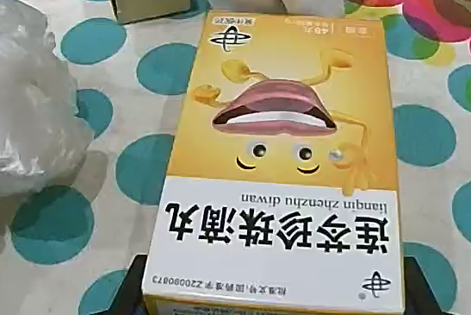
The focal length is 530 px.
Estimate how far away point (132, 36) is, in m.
0.183
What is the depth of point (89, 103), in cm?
16.2
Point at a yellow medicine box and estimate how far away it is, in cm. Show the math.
Pixel: (278, 224)
Edges: (166, 179), (397, 187)
Size in pixels = sqrt((397 - 166)**2 + (187 - 179)**2) = 231 px
True size ~ 4.9 cm
Distance = focal length * true size / size in pixels = 530 * 4.9 / 231 = 11.2 cm
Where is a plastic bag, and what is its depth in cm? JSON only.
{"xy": [10, 130], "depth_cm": 11.3}
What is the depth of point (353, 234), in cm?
10.4
